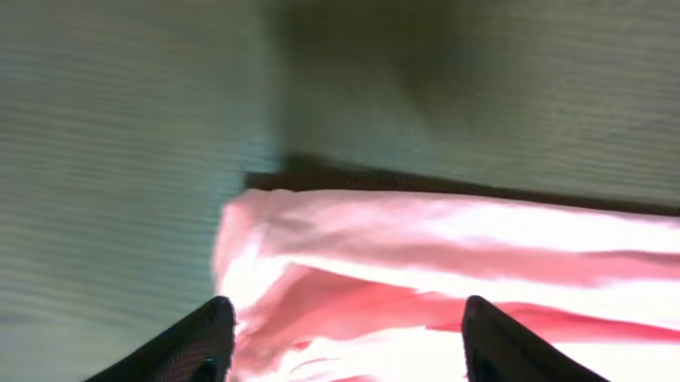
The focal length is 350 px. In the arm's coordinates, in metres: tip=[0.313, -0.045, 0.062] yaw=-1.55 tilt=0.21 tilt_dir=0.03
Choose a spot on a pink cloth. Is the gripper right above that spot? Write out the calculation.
Pink cloth: pixel (351, 268)
Going straight down, the gripper lands at: (340, 237)
Error right in the image ≈ 0.005 m
Error up in the image ≈ -0.014 m
Image right, in the arm's axes = (cos(yaw), sin(yaw)) = (cos(-1.55), sin(-1.55)) = (0.021, -1.000)
Image up, in the arm's axes = (-sin(yaw), cos(yaw)) = (1.000, 0.021)
Move = error right * image right + error up * image up = 0.005 * (0.021, -1.000) + (-0.014) * (1.000, 0.021) = (-0.014, -0.005) m
New position = tip + move = (0.313, -0.045) + (-0.014, -0.005) = (0.299, -0.050) m
Distance to move = sqrt((-0.014)^2 + (-0.005)^2) = 0.015 m
Lined up (within 0.02 m)? 0.015 < 0.02, so yes
